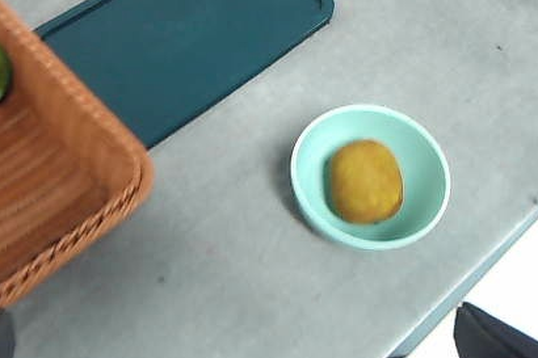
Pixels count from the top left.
In the camera image, with column numbers increasing rightward, does the yellow-brown fruit have a smaller or larger column number than the gripper?
larger
Is the gripper's right side, from the camera's view, the side facing the yellow-brown fruit?
yes
